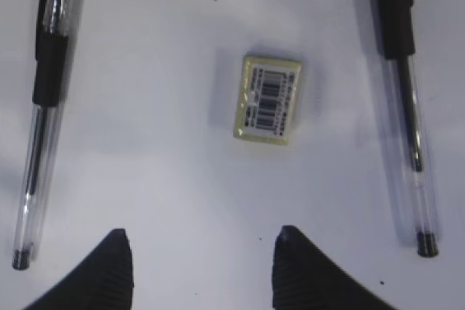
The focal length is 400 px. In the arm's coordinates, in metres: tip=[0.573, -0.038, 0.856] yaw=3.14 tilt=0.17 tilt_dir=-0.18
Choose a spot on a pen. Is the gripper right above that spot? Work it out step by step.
Pen: pixel (54, 13)
Going straight down, the gripper lands at: (219, 160)
Gap right in the picture ≈ -0.066 m
Gap up in the picture ≈ 0.059 m
Picture right, in the arm's axes = (cos(yaw), sin(yaw)) = (cos(3.14), sin(3.14)) = (-1.000, 0.002)
Picture up, in the arm's axes = (-sin(yaw), cos(yaw)) = (-0.002, -1.000)
Move = gap right × picture right + gap up × picture up = -0.066 × (-1.000, 0.002) + 0.059 × (-0.002, -1.000) = (0.066, -0.059) m
Target = tip + move = (0.573, -0.038) + (0.066, -0.059) = (0.639, -0.097) m
Distance to move = √(0.066² + (-0.059)²) = 0.089 m
Lined up (within 0.02 m)? 0.089 ≥ 0.02, so no
